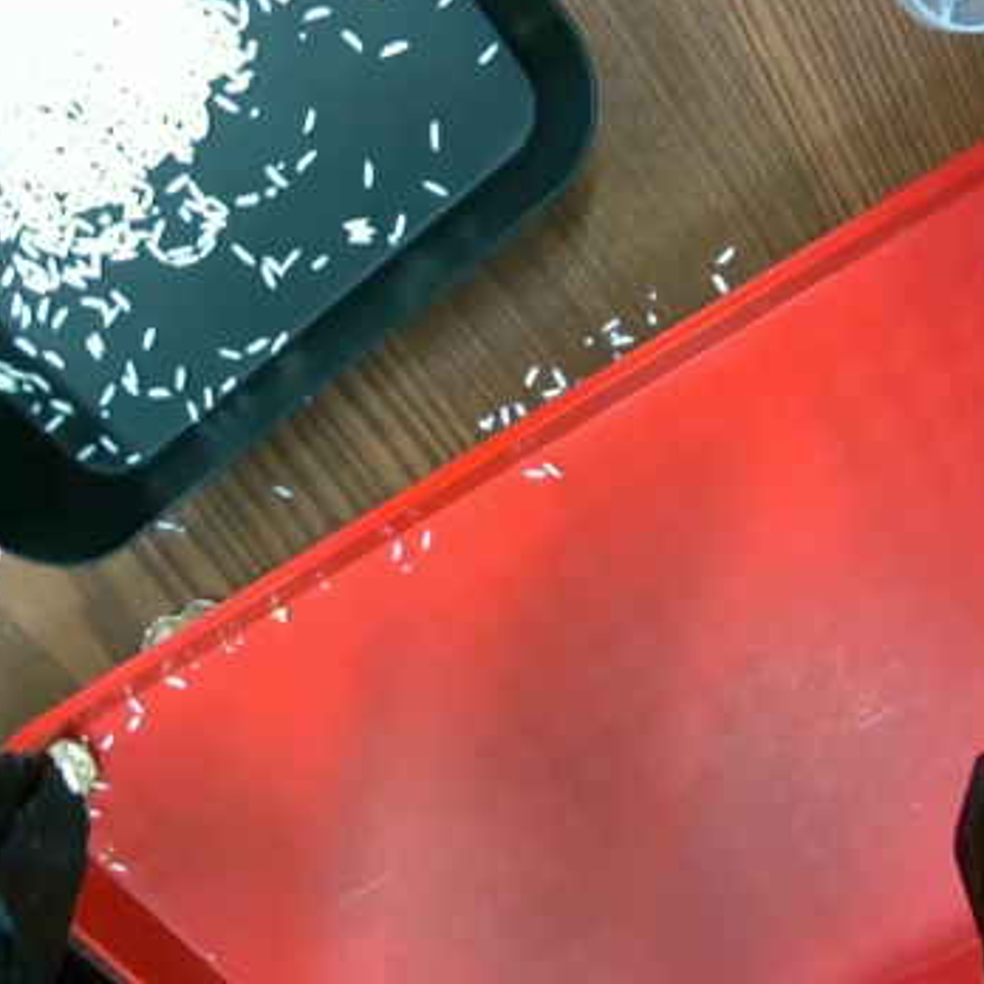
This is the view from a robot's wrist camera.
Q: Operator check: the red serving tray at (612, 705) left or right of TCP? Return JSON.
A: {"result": "right"}
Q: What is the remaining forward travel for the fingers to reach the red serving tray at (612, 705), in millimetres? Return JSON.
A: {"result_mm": 169}
